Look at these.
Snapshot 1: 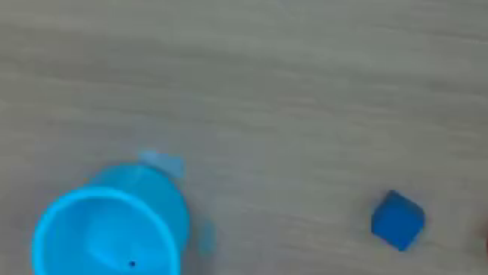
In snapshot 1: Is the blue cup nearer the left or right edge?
Left
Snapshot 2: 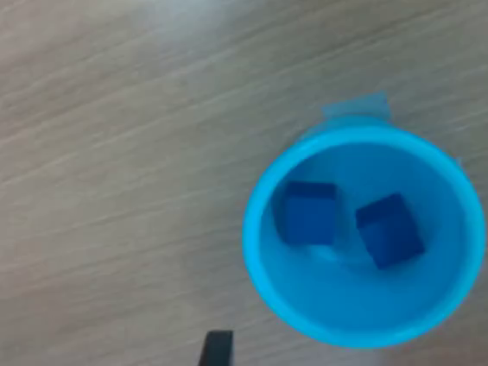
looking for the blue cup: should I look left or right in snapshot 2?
Right
